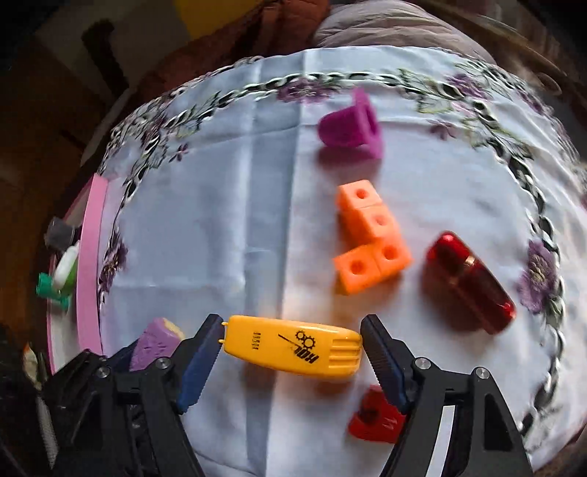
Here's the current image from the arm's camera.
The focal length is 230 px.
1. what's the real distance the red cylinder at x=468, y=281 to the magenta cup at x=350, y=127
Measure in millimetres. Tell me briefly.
About 119 mm apart.
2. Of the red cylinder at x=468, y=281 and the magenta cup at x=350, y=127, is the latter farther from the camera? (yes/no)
yes
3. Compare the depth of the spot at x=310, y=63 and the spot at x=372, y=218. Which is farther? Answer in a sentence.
That's the spot at x=310, y=63.
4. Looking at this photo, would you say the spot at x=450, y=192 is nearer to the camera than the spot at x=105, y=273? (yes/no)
yes
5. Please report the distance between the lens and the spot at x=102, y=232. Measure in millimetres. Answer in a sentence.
That's 215 mm.
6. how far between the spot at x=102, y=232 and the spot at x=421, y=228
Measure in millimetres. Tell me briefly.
About 340 mm.
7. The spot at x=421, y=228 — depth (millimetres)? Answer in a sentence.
The depth is 127 mm.
